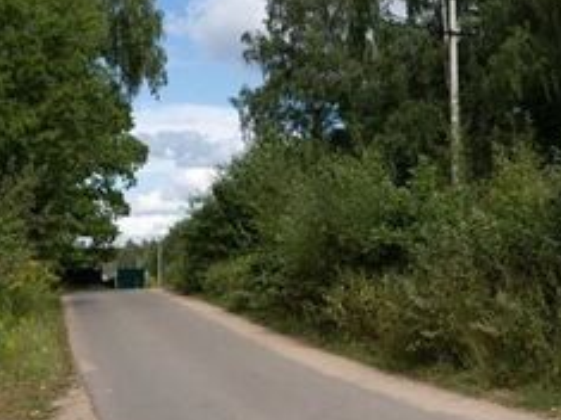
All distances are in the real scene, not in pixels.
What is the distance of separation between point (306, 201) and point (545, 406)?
1188cm

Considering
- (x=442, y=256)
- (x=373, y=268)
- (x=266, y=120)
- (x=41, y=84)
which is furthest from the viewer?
(x=266, y=120)

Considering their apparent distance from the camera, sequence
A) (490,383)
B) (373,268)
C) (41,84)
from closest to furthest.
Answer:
(490,383)
(373,268)
(41,84)

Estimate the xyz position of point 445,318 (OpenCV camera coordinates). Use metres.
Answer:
(2.27, 1.50, 14.44)

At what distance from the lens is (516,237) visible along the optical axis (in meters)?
13.5

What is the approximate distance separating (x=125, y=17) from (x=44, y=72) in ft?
24.2

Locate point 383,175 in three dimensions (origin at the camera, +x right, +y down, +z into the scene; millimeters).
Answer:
(2022, -680, 20679)

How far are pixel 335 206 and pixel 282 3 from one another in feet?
110

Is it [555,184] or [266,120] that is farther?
[266,120]

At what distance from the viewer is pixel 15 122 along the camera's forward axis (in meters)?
33.2

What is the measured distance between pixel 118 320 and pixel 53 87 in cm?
963

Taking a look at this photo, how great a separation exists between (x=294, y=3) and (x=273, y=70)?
11.6 feet

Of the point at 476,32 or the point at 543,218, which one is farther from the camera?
the point at 476,32

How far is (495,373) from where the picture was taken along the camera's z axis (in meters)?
13.0

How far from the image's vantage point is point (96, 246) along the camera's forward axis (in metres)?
40.2

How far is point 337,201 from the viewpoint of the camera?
2049 centimetres

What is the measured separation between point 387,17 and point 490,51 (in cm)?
781

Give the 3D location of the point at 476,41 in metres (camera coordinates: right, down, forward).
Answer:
(7.41, -6.41, 39.25)

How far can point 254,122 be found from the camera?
53285mm

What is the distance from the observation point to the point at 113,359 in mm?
18538

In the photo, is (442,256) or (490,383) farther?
(442,256)

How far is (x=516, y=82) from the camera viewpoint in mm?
33823

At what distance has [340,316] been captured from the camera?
19.2m
